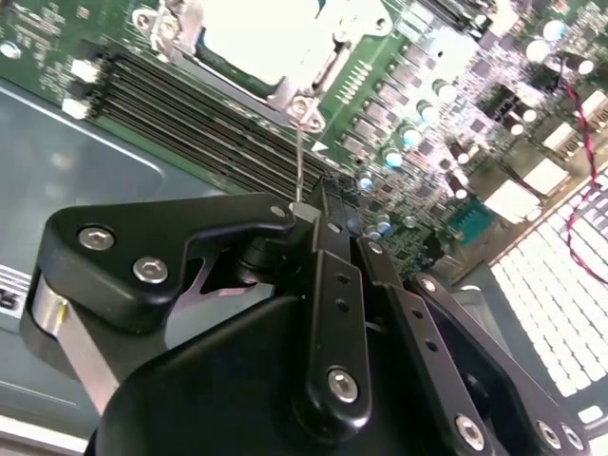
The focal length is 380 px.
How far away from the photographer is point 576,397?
0.14 meters

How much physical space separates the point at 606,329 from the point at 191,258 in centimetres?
15.2

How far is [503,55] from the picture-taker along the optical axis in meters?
0.18

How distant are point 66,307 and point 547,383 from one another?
0.17 meters

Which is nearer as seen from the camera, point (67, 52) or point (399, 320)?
point (399, 320)

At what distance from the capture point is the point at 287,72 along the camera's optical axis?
17.8cm

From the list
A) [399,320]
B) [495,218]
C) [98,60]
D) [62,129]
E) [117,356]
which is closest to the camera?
[117,356]

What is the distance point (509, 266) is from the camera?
0.19 metres

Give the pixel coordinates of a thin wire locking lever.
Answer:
(300, 163)

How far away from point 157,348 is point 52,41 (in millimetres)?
182

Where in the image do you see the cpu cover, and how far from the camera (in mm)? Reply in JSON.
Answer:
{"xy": [284, 90], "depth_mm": 183}

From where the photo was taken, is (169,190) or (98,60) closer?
(98,60)

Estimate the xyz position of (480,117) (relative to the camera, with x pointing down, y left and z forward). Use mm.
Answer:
(-56, -92, 194)

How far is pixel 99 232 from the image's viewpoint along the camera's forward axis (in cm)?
7.5

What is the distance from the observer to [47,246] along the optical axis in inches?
2.73

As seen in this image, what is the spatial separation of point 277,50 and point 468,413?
0.16m

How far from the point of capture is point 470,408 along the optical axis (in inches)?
2.73

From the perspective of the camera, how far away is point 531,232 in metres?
0.19

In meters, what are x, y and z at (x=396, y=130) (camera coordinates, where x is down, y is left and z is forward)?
(-0.050, -0.050, 0.199)
